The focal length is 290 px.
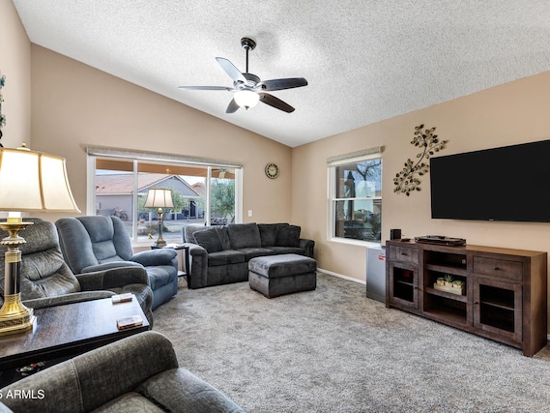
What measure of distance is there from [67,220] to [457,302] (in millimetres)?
4204

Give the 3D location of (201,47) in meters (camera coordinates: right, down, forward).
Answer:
(-0.82, -1.77, 3.26)

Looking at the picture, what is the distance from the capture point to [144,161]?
4790 mm

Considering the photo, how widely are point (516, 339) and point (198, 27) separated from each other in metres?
4.09

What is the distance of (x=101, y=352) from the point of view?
115 centimetres

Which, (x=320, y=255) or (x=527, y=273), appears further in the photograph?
(x=320, y=255)

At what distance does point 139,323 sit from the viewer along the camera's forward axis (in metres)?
1.44

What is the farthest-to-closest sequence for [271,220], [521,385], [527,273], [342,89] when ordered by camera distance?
[271,220], [342,89], [527,273], [521,385]

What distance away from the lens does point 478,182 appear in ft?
9.74

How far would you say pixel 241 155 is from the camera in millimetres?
5644

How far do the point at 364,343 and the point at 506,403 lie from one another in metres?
1.01

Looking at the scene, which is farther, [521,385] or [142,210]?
[142,210]

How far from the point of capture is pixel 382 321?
9.92ft

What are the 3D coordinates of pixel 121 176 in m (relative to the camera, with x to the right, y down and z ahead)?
(-2.43, -0.48, 4.68)

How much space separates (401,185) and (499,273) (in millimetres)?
1706

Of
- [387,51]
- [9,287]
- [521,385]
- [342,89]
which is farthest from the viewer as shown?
[342,89]

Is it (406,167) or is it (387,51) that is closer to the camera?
(387,51)

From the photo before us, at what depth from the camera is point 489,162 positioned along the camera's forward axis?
2878 millimetres

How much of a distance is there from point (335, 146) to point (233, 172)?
203 cm

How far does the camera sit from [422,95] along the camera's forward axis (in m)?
3.38

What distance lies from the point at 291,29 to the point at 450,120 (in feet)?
7.03

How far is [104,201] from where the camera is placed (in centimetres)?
457

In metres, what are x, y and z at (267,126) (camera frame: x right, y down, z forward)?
(-0.13, -1.45, 5.25)
